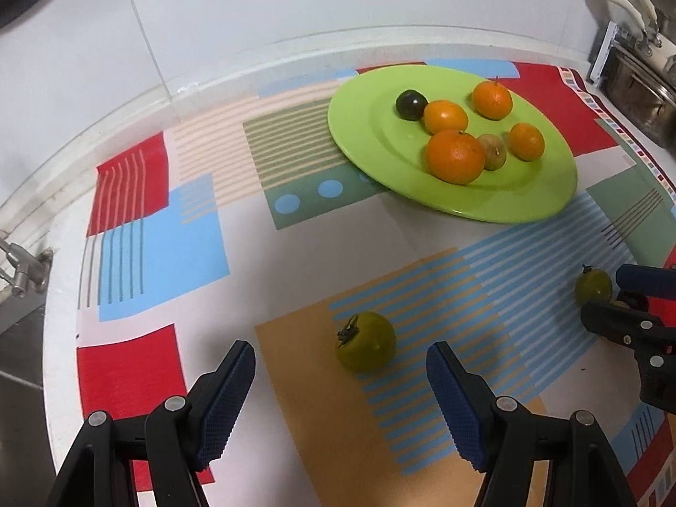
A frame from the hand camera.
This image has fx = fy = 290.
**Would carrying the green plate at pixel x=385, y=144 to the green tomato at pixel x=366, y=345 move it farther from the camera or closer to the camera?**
Closer.

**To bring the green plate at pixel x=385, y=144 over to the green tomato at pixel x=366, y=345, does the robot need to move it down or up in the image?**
Down.

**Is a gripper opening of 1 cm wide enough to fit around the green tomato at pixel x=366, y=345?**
No.

